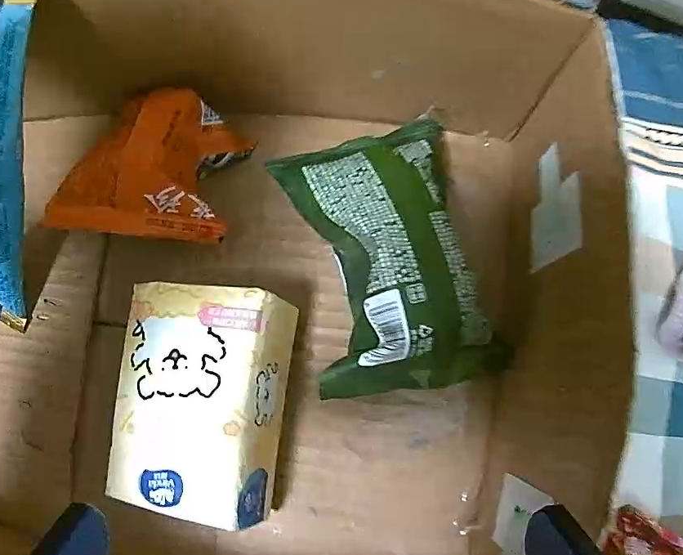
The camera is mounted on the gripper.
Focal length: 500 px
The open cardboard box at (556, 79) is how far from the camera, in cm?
18.6 cm
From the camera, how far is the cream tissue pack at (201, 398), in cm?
17.5 cm
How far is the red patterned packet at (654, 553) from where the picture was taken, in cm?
19.0 cm
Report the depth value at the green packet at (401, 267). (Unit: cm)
18.0 cm
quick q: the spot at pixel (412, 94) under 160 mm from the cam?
no
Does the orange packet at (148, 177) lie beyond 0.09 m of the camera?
yes
